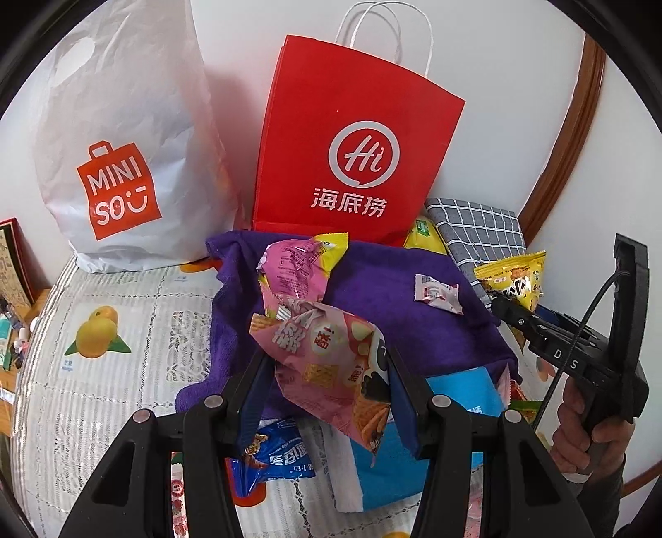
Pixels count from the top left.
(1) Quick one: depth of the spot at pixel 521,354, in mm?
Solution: Approximately 314 millimetres
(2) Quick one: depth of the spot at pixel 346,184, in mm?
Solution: Approximately 282 millimetres
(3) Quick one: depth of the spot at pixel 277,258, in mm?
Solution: Approximately 233 millimetres
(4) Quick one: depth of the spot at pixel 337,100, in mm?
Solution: Approximately 205 millimetres
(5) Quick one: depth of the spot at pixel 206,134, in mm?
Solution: Approximately 197 millimetres
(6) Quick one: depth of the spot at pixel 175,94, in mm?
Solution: Approximately 135 millimetres
